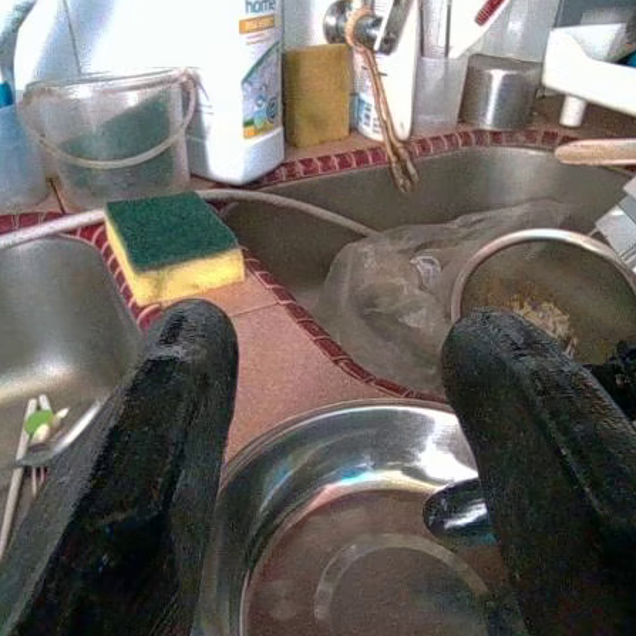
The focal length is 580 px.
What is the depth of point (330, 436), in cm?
22.6
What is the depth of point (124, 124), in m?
0.404
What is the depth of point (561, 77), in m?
0.605
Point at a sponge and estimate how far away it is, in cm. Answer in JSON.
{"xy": [174, 248], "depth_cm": 34.7}
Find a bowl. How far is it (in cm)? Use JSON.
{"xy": [322, 547], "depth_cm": 21.0}
